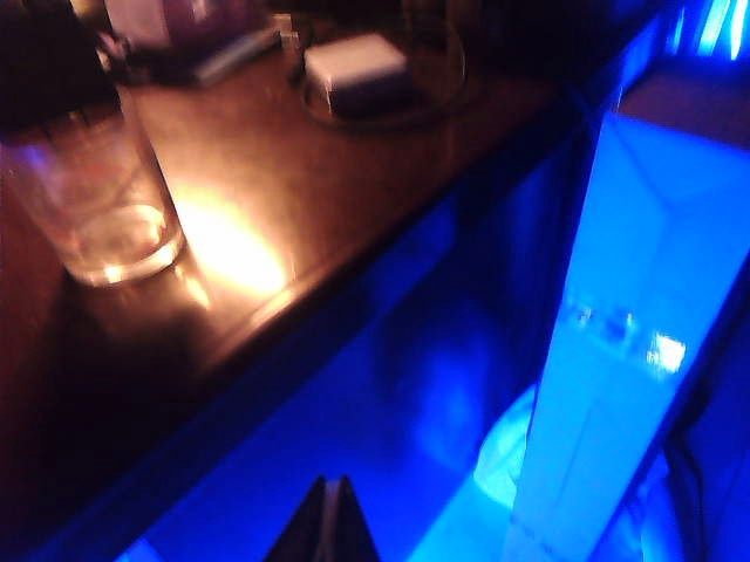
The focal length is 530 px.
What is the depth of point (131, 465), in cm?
23.7
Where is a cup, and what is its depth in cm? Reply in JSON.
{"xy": [84, 175], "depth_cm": 27.7}
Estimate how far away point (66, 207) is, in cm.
28.4
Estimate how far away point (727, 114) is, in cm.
35.4
